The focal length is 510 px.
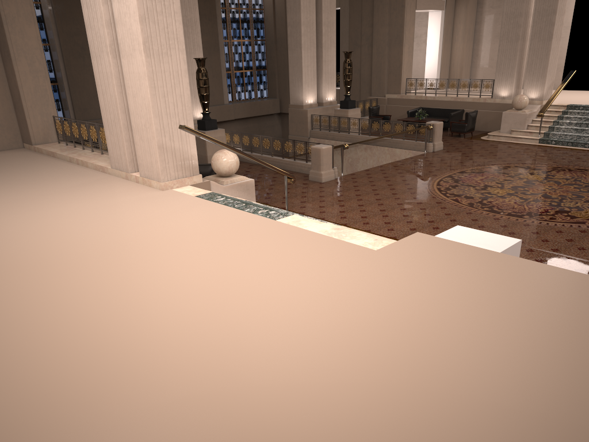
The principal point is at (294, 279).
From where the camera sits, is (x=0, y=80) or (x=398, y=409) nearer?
(x=398, y=409)

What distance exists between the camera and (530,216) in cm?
921

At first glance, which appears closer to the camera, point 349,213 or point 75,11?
point 349,213

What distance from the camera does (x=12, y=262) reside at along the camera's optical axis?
5.31 metres

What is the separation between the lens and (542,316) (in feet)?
12.8

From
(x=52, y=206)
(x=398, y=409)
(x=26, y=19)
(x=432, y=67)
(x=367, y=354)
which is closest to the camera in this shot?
(x=398, y=409)

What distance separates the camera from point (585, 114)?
51.9ft

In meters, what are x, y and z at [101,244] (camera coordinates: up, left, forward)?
(0.39, 2.18, 5.72)

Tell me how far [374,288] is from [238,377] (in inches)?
65.6

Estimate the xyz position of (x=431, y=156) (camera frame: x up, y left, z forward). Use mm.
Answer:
(3471, -3893, 14380)

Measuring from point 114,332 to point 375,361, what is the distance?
1.99 m

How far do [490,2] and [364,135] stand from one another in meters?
11.2

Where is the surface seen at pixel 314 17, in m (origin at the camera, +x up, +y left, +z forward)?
(8.93, -0.70, 17.30)

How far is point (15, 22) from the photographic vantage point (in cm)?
1079

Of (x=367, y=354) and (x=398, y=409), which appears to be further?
(x=367, y=354)

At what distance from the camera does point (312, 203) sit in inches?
412

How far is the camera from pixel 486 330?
3.73m

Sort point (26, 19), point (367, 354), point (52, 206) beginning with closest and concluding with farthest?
point (367, 354)
point (52, 206)
point (26, 19)

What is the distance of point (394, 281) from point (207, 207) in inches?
131

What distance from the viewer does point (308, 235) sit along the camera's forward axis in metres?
5.78

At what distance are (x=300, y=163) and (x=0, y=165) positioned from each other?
265 inches

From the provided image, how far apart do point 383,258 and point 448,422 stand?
2.46 metres

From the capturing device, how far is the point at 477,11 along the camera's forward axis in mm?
22774
